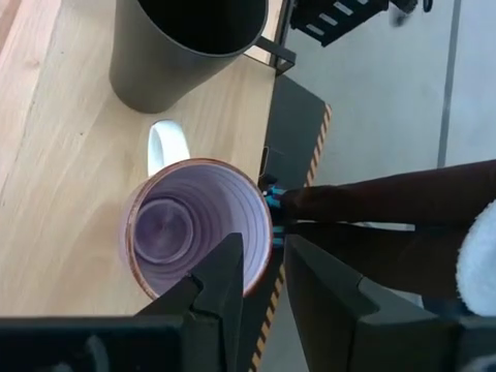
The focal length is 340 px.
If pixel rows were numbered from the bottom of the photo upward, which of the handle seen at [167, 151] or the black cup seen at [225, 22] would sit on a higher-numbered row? The black cup
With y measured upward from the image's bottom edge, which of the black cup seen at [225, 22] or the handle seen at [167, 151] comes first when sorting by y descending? The black cup
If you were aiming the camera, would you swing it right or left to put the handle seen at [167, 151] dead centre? Left
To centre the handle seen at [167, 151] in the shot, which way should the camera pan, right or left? Left
